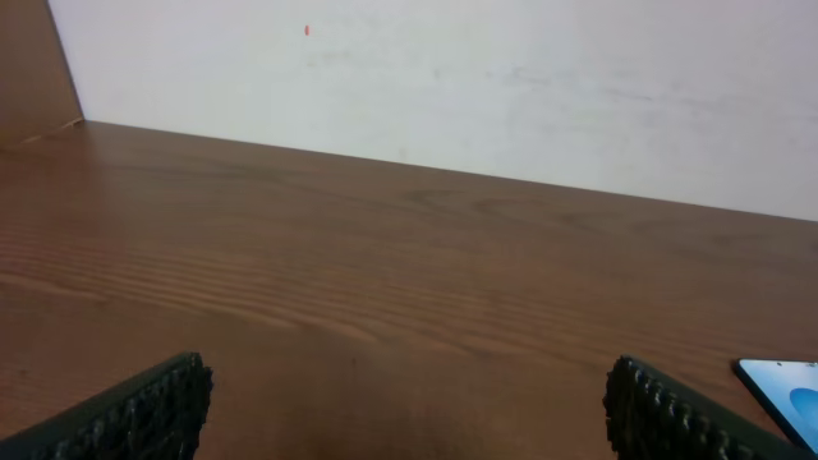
[request] left/right distance from the fingertips to the blue-screened phone
Give it in cm. Answer in a sentence.
[reply] To be in line with the blue-screened phone, the fingertips should slide 28.2 cm to the right.
[request] How much reach is still needed along the approach axis to get level with the blue-screened phone? Give it in cm. Answer in a sentence.
[reply] Only counting the approach direction, the blue-screened phone is forward of the fingertip plane by 16.1 cm.
